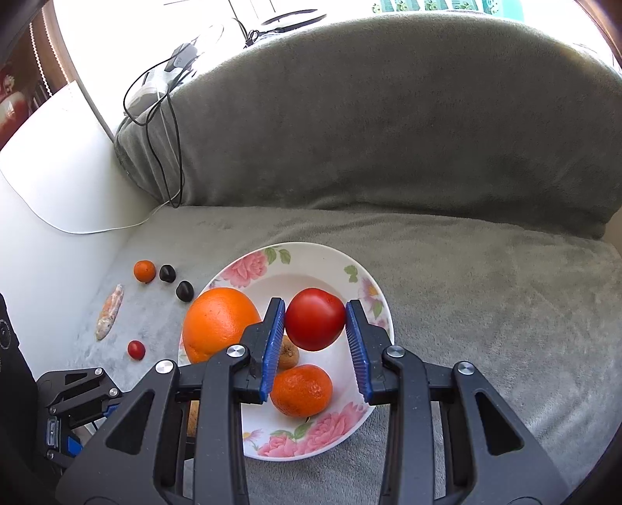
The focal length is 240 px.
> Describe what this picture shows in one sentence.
A black gripper with blue-tipped fingers holds a red tomato above a floral plate of fruit, with a few small items lying nearby on grey fabric.
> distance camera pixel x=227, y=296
6.4 inches
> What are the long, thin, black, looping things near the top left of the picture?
They are cables.
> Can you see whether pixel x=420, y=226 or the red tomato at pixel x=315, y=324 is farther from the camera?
Pixel x=420, y=226
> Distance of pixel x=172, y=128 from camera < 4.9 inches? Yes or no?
No
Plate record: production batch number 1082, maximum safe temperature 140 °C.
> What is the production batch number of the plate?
The plate's production batch number is 1082.
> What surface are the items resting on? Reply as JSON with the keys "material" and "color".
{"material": "soft fabric", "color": "grey"}
